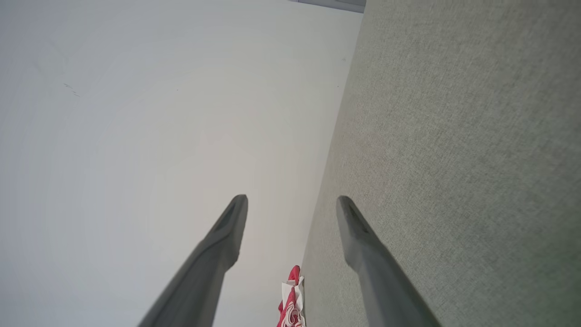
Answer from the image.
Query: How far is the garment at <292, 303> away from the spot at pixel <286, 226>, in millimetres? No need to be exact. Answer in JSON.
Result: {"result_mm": 281}
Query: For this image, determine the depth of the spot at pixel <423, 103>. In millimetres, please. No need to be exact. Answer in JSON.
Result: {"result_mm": 170}
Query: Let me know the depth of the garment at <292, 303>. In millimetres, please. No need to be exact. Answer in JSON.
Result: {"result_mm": 581}
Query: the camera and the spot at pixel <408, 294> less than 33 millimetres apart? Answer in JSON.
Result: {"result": false}
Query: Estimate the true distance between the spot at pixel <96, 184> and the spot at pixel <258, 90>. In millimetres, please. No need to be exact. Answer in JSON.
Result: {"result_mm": 607}
